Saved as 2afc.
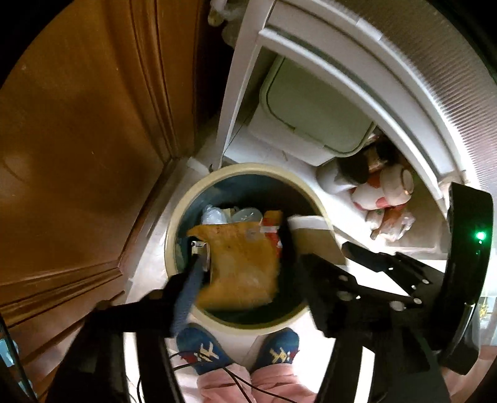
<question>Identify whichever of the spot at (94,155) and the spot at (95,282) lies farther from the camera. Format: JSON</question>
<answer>{"result": "spot at (95,282)"}</answer>
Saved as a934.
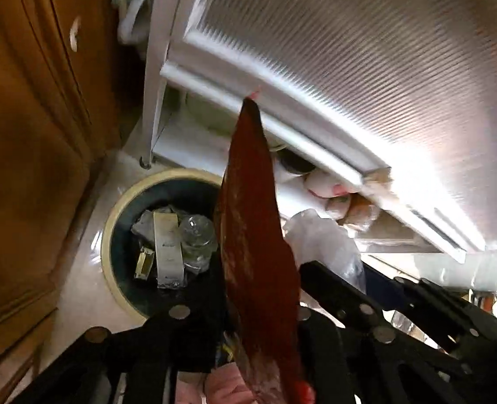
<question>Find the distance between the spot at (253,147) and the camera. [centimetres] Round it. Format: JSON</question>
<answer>{"result_cm": 9}</answer>
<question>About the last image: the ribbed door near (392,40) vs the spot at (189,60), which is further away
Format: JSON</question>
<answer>{"result": "spot at (189,60)"}</answer>
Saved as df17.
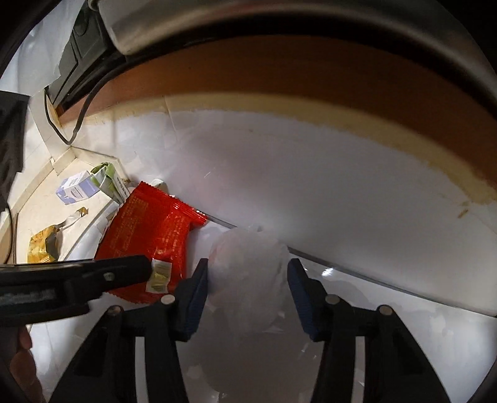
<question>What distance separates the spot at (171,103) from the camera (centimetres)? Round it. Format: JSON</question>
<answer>{"result_cm": 10}</answer>
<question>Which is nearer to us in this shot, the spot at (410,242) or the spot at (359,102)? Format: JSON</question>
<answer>{"result": "spot at (359,102)"}</answer>
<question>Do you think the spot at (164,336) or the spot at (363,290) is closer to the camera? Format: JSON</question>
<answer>{"result": "spot at (164,336)"}</answer>
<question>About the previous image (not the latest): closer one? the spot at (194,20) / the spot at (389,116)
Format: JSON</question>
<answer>{"result": "spot at (194,20)"}</answer>
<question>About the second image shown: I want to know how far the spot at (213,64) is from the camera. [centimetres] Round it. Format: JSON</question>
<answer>{"result_cm": 21}</answer>
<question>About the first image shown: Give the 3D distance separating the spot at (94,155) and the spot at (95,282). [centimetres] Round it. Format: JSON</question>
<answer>{"result_cm": 19}</answer>
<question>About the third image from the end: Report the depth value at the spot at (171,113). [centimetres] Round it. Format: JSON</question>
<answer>{"result_cm": 21}</answer>
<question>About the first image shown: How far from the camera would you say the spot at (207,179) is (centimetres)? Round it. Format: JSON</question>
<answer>{"result_cm": 23}</answer>
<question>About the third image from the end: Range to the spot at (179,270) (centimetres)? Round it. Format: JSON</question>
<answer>{"result_cm": 23}</answer>
